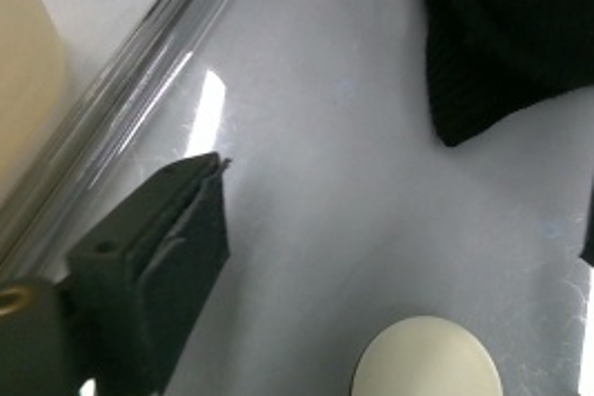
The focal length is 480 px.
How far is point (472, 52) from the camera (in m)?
0.14
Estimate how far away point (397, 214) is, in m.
0.13
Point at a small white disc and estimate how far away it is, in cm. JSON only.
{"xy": [428, 372], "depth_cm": 10.9}
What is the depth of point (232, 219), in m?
0.12
